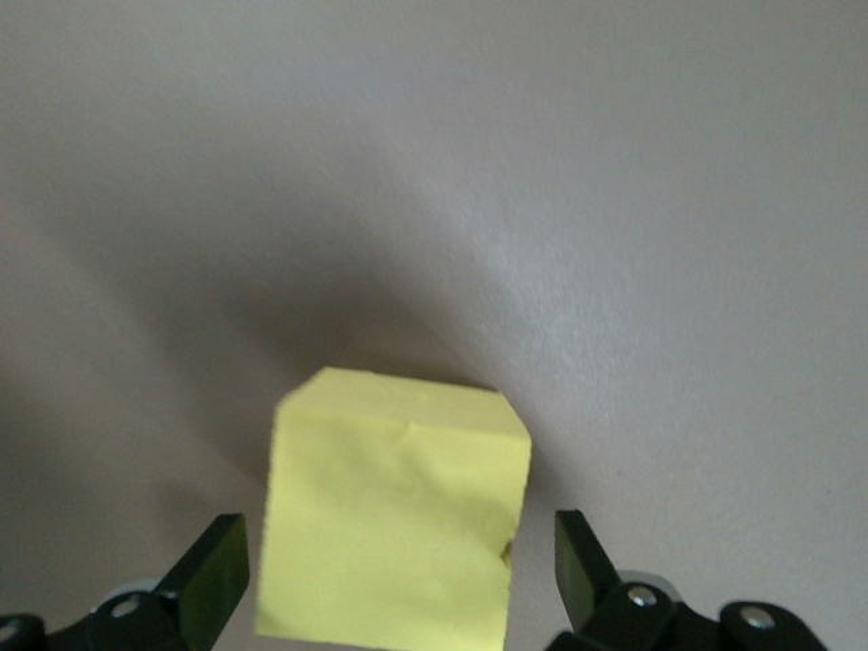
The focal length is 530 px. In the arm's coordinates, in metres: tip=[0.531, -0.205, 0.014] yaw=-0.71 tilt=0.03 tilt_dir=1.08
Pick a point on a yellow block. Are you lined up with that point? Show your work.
Yellow block: at (399, 478)
Going straight down, the gripper lands at: (402, 518)
Error right in the picture ≈ 0.002 m
Error up in the picture ≈ 0.028 m
Picture right, in the arm's axes = (cos(yaw), sin(yaw)) = (cos(-0.71), sin(-0.71)) = (0.758, -0.652)
Picture up, in the arm's axes = (-sin(yaw), cos(yaw)) = (0.652, 0.758)
Move = error right * picture right + error up * picture up = 0.002 * (0.758, -0.652) + 0.028 * (0.652, 0.758) = (0.020, 0.020) m
Goal = tip + move = (0.531, -0.205) + (0.020, 0.020) = (0.551, -0.185) m
Distance to move = sqrt(0.020^2 + 0.020^2) = 0.028 m
Lined up (within 0.02 m)? 0.028 >= 0.02, so no
